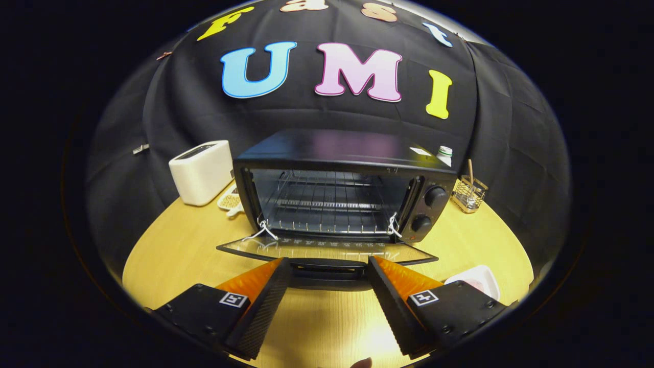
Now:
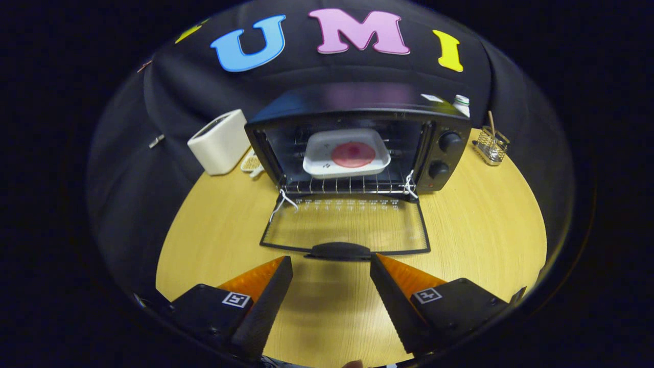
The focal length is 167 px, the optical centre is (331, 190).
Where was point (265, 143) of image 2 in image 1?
[250, 183]
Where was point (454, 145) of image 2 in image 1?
[439, 199]
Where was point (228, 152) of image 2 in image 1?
[207, 184]
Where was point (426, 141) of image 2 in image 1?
[413, 196]
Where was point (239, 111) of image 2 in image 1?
[226, 142]
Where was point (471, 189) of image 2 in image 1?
[450, 237]
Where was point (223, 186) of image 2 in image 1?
[196, 218]
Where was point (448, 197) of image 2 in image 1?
[428, 246]
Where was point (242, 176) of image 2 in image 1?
[217, 212]
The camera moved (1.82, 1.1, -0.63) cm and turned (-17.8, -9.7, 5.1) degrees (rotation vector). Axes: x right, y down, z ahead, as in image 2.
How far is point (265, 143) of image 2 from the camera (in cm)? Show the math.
In image 1: (250, 183)
Lens distortion: too large to triangulate
Depth: about 24.6 cm
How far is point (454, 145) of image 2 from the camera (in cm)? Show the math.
In image 1: (439, 199)
Lens distortion: too large to triangulate
Depth: about 18.4 cm
